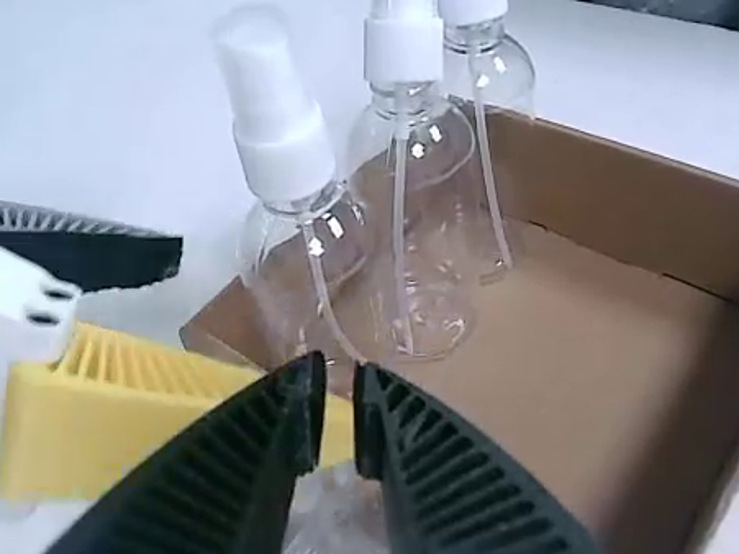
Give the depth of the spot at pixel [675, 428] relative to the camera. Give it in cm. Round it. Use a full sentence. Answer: Looking through the camera, the spot at pixel [675, 428] is about 26 centimeters away.
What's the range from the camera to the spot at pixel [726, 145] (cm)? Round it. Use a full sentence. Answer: From the lens, the spot at pixel [726, 145] is about 38 centimeters away.
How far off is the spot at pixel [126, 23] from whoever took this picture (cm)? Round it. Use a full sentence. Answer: The spot at pixel [126, 23] has a depth from the camera of 55 centimeters.
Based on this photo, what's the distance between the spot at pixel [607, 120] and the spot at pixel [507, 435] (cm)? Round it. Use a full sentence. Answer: Between the spot at pixel [607, 120] and the spot at pixel [507, 435], the distance is 22 centimeters.
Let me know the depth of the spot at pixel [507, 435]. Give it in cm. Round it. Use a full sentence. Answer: The spot at pixel [507, 435] has a depth from the camera of 27 centimeters.
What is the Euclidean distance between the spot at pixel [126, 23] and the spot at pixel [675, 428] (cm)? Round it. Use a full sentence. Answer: Measured point to point, the spot at pixel [126, 23] and the spot at pixel [675, 428] are 47 centimeters apart.
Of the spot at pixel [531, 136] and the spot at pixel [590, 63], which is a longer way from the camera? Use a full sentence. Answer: Seen from the camera, of the spot at pixel [531, 136] and the spot at pixel [590, 63] the further one is the spot at pixel [590, 63].
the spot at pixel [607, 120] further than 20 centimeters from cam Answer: yes
